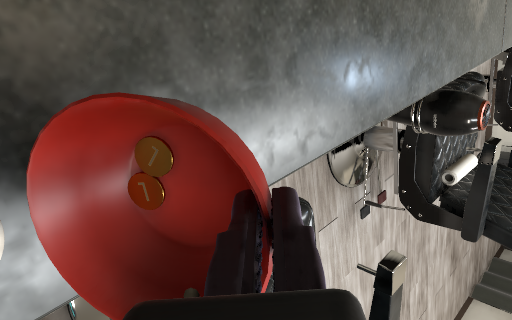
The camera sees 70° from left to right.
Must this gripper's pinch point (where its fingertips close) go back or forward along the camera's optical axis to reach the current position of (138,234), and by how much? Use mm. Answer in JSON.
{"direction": "forward", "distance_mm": 44}

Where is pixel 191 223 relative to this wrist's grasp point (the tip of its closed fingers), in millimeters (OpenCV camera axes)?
(-42, 16, 41)

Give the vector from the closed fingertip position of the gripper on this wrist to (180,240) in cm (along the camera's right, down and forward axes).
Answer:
(-4.9, 2.7, 4.6)

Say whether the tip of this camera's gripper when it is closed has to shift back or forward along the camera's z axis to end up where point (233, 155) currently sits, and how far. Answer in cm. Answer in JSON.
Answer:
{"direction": "back", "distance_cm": 3.3}

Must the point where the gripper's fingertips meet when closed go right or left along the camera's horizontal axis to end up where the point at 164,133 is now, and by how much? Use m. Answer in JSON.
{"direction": "left", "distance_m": 0.054}

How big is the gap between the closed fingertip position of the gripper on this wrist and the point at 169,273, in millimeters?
78

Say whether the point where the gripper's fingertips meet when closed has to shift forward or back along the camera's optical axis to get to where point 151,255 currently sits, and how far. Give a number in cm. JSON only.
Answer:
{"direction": "forward", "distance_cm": 4.1}

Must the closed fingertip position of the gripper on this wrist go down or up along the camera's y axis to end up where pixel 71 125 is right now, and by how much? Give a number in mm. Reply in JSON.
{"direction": "up", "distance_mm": 36}

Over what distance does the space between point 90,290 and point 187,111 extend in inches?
4.50

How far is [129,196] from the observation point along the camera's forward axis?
211 millimetres

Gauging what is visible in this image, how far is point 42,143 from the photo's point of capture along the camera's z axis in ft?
0.519

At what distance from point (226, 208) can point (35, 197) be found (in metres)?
0.092

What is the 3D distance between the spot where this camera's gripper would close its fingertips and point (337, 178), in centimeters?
191.2

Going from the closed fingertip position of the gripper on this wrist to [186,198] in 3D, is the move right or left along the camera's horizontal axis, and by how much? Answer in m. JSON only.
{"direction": "left", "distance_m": 0.044}

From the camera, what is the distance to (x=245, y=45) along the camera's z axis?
0.326 metres

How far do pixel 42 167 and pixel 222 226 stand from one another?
9.3 centimetres

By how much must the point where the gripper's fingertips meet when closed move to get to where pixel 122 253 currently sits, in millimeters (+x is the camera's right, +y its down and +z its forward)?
(-80, 32, 37)

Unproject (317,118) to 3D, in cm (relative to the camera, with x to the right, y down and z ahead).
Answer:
(7.0, -4.7, 41.5)

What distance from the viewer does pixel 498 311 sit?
4.202m

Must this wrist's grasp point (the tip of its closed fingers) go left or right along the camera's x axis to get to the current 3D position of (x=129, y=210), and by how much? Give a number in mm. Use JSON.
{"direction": "left", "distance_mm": 78}
